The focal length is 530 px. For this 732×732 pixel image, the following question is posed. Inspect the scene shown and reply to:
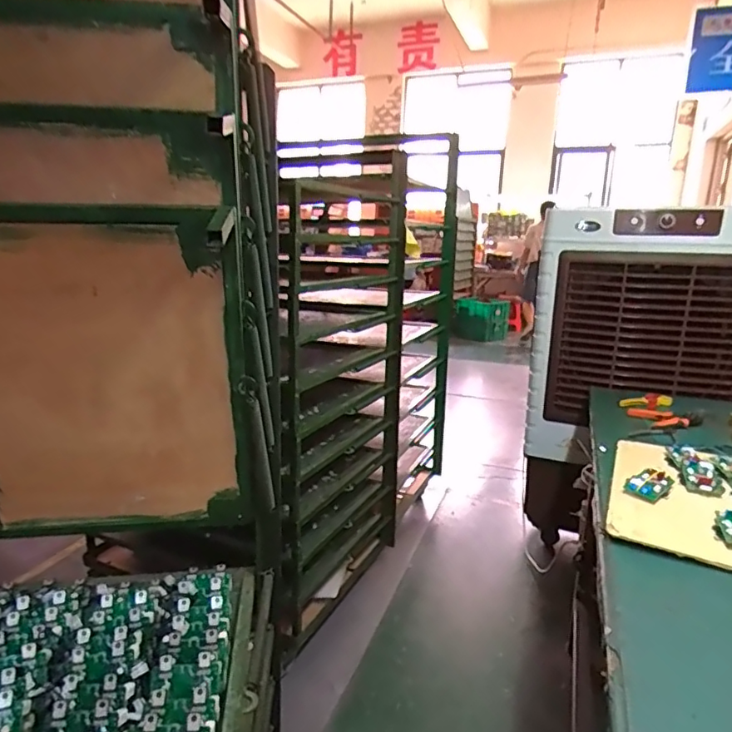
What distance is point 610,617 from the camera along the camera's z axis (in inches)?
27.83

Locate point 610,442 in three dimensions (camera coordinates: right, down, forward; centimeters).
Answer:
(59.0, 18.6, 128.3)

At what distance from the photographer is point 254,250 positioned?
2.628ft

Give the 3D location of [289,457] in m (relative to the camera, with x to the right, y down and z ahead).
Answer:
(-0.202, 0.242, 1.409)

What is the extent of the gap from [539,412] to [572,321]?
1.173 feet

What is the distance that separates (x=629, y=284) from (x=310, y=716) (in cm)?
157.1

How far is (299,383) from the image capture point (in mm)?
1290

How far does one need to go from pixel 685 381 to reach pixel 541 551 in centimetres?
87.1

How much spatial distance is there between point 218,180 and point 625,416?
126.2 cm

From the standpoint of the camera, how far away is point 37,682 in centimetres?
67.1

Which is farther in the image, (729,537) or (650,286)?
(650,286)

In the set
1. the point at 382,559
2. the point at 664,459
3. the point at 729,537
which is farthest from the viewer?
the point at 382,559

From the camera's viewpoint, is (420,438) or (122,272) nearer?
(122,272)

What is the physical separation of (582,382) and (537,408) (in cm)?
18.6

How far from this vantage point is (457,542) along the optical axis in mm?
2178

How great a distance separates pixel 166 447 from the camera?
0.840 meters

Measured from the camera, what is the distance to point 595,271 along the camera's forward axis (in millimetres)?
1768

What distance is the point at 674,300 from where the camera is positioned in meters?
1.698

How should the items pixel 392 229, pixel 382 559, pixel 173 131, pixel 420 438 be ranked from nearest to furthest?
pixel 173 131, pixel 392 229, pixel 382 559, pixel 420 438

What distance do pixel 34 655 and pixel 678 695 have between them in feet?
2.610

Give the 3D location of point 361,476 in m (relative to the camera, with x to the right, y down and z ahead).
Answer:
(-0.015, 0.353, 1.698)

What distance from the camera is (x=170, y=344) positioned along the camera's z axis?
775mm
